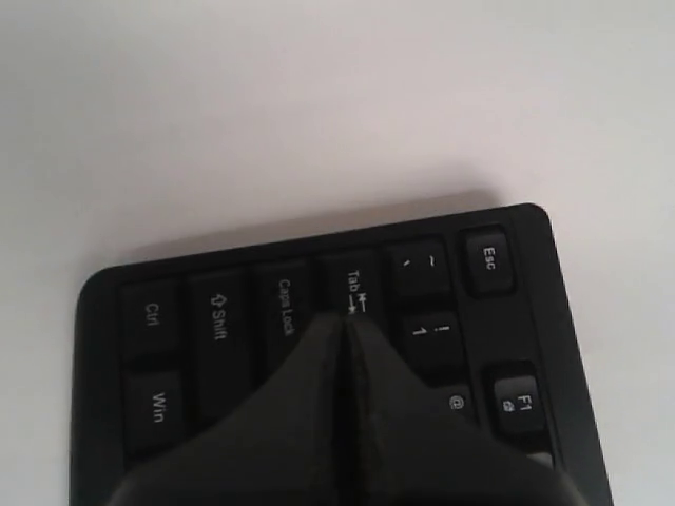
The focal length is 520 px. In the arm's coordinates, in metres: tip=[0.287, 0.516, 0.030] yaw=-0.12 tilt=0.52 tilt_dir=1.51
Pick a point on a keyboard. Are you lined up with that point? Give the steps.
Keyboard: at (181, 336)
Spot straight below the gripper: (342, 363)
Gap right in the picture ≈ -0.044 m
Gap up in the picture ≈ 0.007 m
Picture right, in the arm's axes = (cos(yaw), sin(yaw)) = (cos(-0.12), sin(-0.12)) = (0.993, -0.120)
Picture up, in the arm's axes = (-sin(yaw), cos(yaw)) = (0.120, 0.993)
Move = gap right × picture right + gap up × picture up = -0.044 × (0.993, -0.120) + 0.007 × (0.120, 0.993) = (-0.043, 0.012) m
New position = tip + move = (0.287, 0.516) + (-0.043, 0.012) = (0.244, 0.528) m
Length of the move = √((-0.043)² + 0.012²) = 0.045 m
Lined up (within 0.02 m)? 0.045 ≥ 0.02, so no
